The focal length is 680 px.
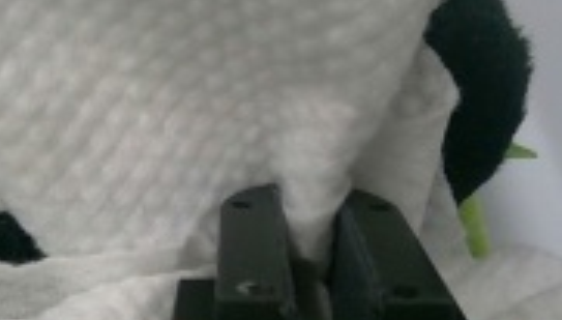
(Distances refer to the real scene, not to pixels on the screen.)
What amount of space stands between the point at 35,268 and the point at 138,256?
18 mm

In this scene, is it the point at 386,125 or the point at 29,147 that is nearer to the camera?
the point at 29,147

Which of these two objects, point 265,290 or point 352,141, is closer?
point 265,290

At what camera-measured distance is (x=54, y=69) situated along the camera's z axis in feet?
0.30

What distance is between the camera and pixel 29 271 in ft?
0.37

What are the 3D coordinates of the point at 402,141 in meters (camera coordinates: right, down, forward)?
(0.022, -0.003, 0.128)

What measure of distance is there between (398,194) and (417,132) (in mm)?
12

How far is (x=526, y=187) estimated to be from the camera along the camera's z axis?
0.25 metres

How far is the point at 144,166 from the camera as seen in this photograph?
10.8cm

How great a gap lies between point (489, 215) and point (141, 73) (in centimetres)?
17.7

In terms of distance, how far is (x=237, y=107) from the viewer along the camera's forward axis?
10.6cm

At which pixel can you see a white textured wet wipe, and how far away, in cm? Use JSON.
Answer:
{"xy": [150, 54], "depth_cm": 9.6}

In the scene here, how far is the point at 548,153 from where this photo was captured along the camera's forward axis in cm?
25.5

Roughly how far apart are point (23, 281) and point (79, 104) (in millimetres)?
36

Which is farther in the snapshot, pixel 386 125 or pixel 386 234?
pixel 386 125

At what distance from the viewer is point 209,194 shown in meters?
0.12

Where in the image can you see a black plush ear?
[485, 76]

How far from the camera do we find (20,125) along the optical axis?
95 mm

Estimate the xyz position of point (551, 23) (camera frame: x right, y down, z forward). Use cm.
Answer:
(10.7, -5.4, 28.0)
